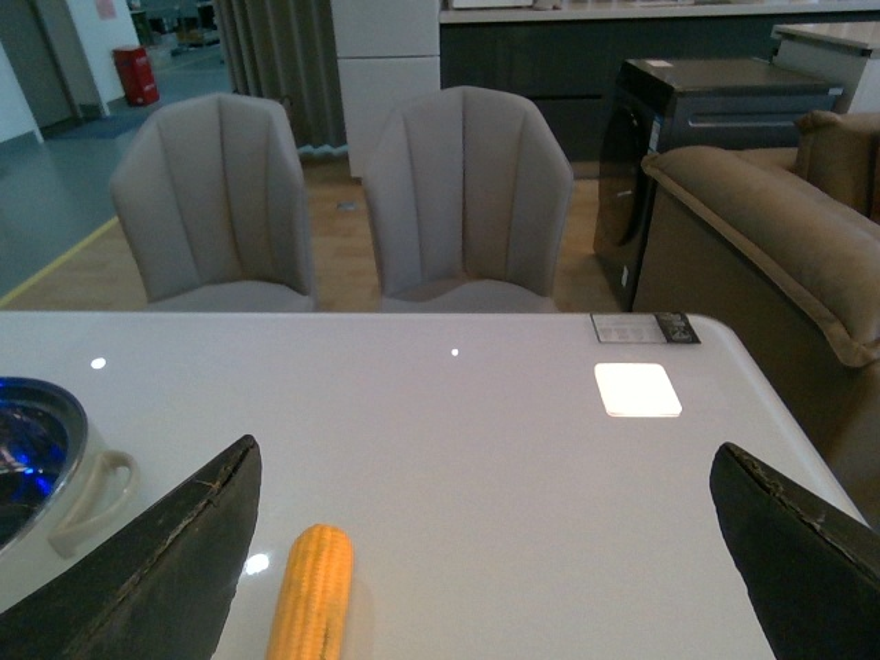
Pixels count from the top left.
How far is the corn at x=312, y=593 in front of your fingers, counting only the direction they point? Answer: 16.1 centimetres
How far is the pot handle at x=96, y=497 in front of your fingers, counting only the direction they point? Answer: 19.5 centimetres
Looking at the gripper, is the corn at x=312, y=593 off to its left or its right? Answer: left
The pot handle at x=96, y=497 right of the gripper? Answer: nope
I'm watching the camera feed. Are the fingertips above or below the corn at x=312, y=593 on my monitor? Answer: above
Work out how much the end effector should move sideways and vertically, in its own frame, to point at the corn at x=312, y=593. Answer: left by 9.7 centimetres, down by 27.3 centimetres
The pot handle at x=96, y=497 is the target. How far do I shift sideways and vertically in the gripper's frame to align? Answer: left by 24.8 centimetres, down by 21.7 centimetres
